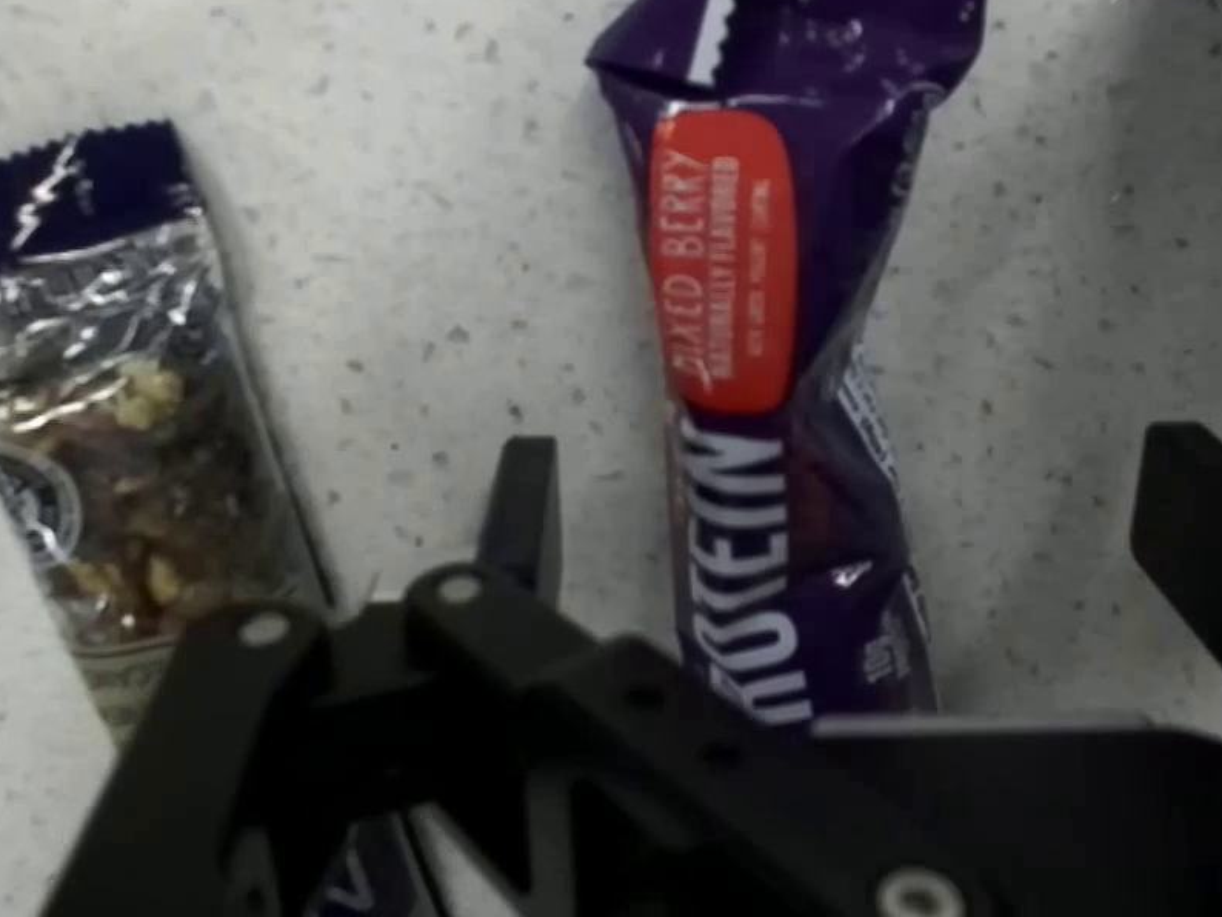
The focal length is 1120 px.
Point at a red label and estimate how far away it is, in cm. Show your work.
Pixel: (754, 273)
Edge pixels: (722, 110), (722, 413)
Size in the image = 413 - 110 = 303 px
Actual size ~ 3.7 cm
Distance from the camera = focal length * actual size / size in the image = 1120 * 3.7 / 303 = 13.7 cm
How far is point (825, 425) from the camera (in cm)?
14.6
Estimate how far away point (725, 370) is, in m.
0.14
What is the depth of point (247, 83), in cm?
15.1
